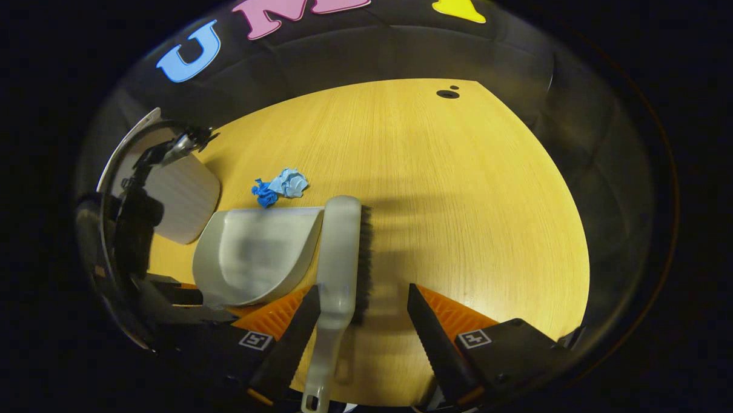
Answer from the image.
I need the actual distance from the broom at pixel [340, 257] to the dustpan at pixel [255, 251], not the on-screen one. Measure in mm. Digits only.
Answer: 147
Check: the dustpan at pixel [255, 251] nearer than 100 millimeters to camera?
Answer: no
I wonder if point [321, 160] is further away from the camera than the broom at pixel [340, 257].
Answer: yes
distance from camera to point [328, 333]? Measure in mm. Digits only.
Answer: 128
